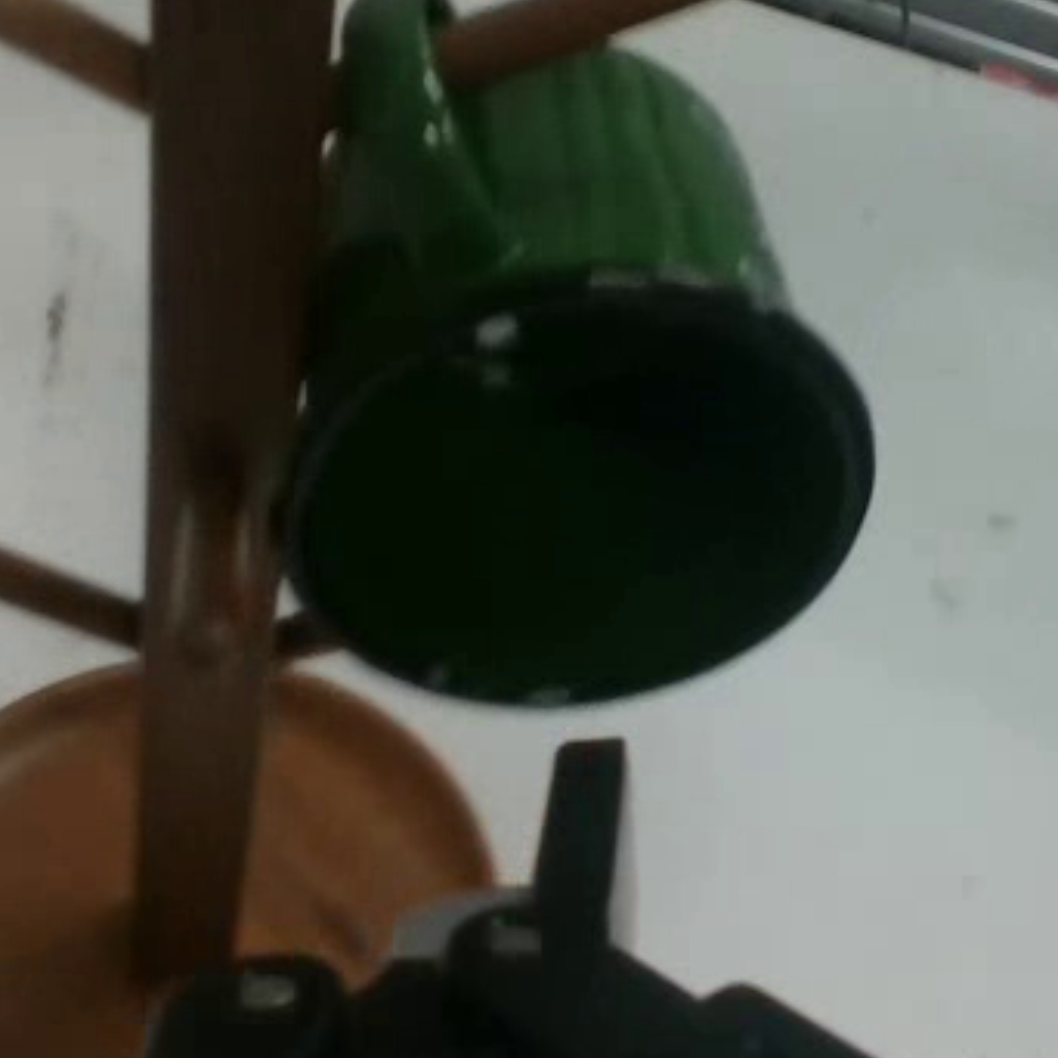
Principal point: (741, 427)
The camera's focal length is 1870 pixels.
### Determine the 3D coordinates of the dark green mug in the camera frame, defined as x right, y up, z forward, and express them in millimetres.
[-28, -6, 340]

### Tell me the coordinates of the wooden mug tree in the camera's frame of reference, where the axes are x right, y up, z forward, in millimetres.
[-117, -79, 382]

